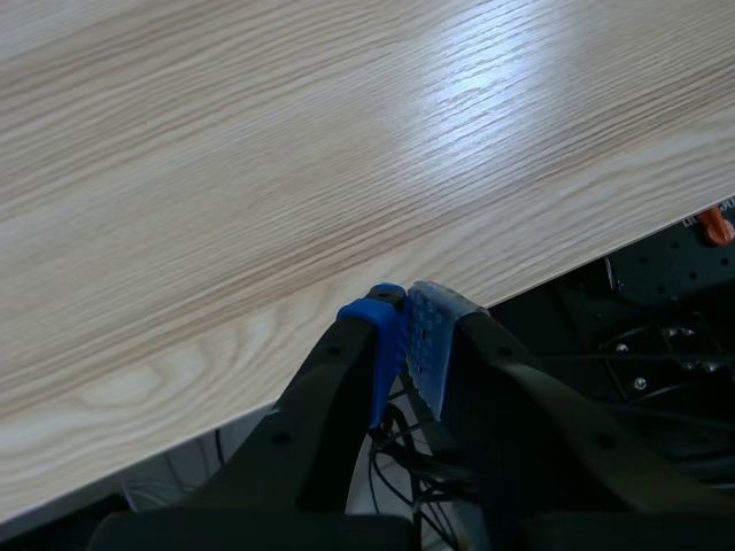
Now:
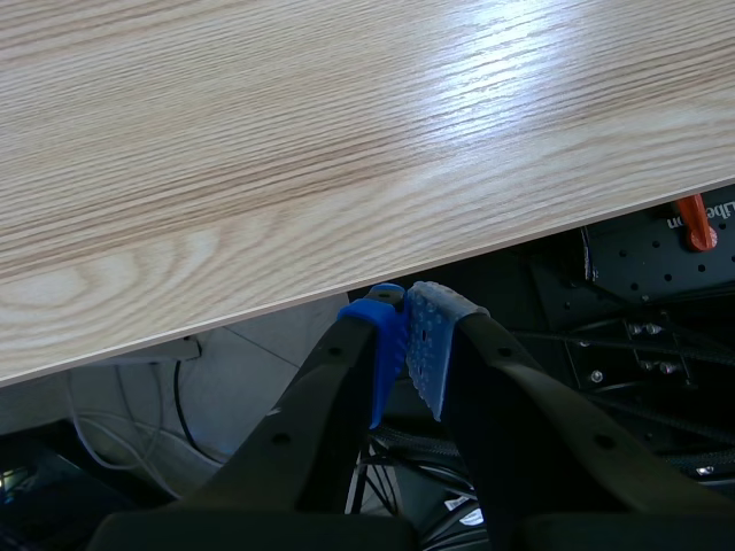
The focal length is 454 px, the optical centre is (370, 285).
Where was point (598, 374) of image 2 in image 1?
[642, 381]
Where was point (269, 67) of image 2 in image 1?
[297, 155]
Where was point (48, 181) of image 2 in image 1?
[114, 289]
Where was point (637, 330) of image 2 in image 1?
[673, 332]
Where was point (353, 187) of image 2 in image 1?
[391, 253]
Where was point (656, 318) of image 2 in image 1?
[690, 321]
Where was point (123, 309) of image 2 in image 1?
[197, 397]
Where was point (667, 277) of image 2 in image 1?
[692, 275]
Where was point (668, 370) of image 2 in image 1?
[712, 368]
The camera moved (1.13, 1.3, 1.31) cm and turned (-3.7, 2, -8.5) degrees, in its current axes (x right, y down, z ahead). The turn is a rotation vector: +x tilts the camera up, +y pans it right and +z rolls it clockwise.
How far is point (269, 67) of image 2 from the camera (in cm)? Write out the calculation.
Match in image 1: (297, 155)
Lens distortion: small
With the camera's turn undone = (297, 155) rotated by (3.7, -2, 8.5) degrees = (302, 111)
Parallax in y = 111 - 67 = 44 px
Pixels from centre = 111 - 285 = -174 px
Depth = (focal length * move down - pixels from centre * move ahead) / parallax = (454 * 1.3 - (-174) * 1.31) / 44 = (590.2 - (-227.94)) / 44 = 818.14 / 44 = 18.6 cm
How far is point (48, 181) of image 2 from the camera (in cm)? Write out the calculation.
Match in image 1: (114, 289)
Lens distortion: small
With the camera's turn undone = (114, 289) rotated by (3.7, -2, 8.5) degrees = (96, 219)
Parallax in x = 96 - 48 = 48 px
Pixels from centre = 96 - 370 = -274 px
Depth = (focal length * move right - pixels from centre * move ahead) / parallax = (454 * 1.13 - (-274) * 1.31) / 48 = (513.02 - (-358.94)) / 48 = 871.96 / 48 = 18.2 cm
